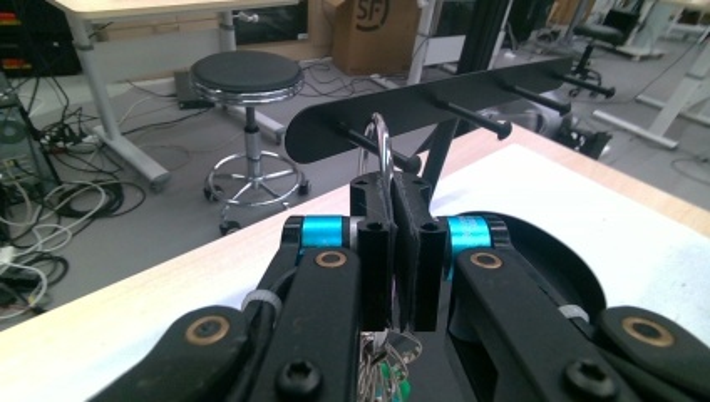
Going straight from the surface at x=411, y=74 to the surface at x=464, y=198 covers 191 centimetres.
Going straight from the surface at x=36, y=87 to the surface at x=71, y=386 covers 227 centimetres.
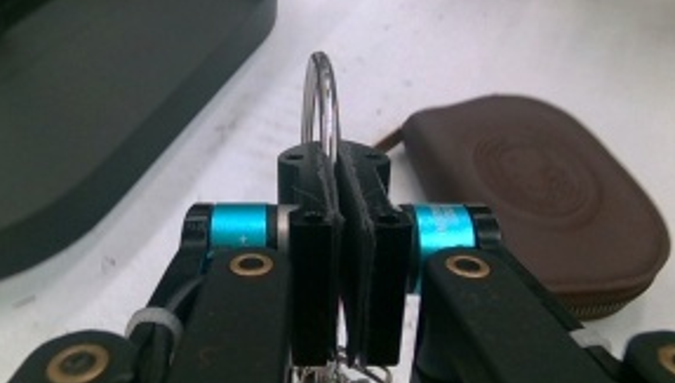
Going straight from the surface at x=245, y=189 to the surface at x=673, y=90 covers 27 centimetres.
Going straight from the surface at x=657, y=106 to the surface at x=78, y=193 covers 32 centimetres.
